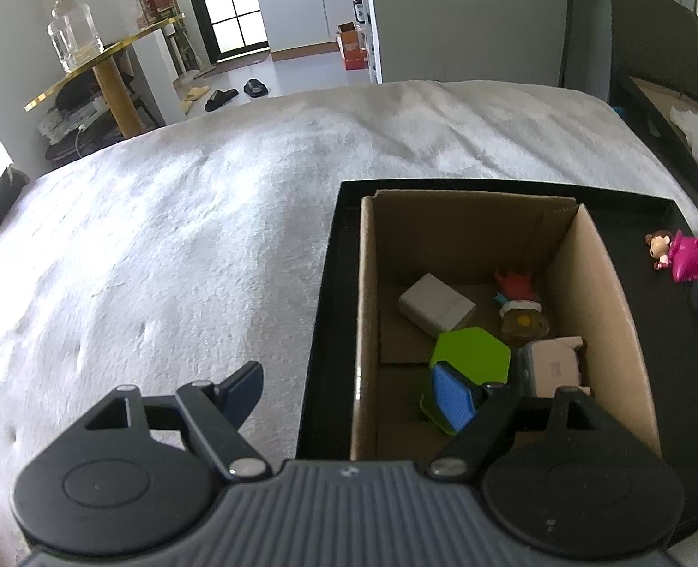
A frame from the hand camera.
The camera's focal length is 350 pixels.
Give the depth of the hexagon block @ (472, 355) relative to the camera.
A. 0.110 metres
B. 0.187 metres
B
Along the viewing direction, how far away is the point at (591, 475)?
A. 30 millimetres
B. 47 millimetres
B
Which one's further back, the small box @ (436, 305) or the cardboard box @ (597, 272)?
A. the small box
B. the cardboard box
A
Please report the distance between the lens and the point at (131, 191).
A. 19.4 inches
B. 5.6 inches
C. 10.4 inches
A
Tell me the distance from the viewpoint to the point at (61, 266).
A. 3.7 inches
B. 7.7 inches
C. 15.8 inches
C
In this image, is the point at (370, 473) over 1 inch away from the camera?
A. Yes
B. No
A
